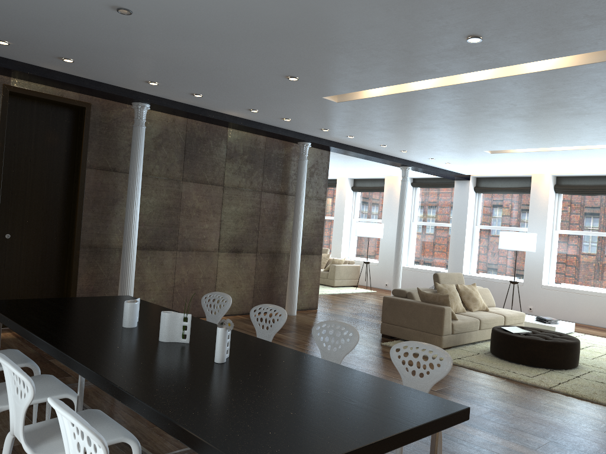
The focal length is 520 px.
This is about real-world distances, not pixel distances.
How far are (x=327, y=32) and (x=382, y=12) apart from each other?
1.90ft

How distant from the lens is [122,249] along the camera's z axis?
670 centimetres

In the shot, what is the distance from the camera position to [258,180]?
27.8 ft

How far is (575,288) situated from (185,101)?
8530 millimetres

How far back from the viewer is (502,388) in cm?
538

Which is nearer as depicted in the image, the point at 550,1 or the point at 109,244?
the point at 550,1

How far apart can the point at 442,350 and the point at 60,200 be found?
17.4 ft

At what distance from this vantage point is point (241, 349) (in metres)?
3.12

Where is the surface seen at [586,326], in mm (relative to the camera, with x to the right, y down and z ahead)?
(5494, 1931, 10161)

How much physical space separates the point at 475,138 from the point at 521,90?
2591 mm

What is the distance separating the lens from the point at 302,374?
2687 mm

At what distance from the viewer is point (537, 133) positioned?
710 cm

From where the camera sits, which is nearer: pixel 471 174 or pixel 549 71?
pixel 549 71

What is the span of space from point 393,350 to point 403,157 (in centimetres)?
742

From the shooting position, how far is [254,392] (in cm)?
234

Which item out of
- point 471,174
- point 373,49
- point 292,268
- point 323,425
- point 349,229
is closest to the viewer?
point 323,425

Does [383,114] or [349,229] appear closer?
[383,114]

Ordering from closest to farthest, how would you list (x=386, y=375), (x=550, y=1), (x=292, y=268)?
(x=550, y=1) → (x=386, y=375) → (x=292, y=268)

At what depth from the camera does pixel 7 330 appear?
613cm

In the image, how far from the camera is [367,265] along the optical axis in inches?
566

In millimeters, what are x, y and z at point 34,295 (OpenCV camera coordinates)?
(-3294, 837, 6427)

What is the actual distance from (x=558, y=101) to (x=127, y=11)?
4.25 metres

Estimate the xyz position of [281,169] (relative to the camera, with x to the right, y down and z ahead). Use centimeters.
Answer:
(-35, -96, 880)
